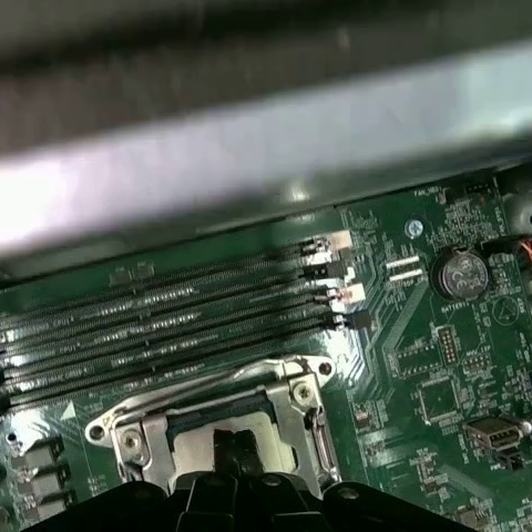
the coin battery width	2.3 centimetres
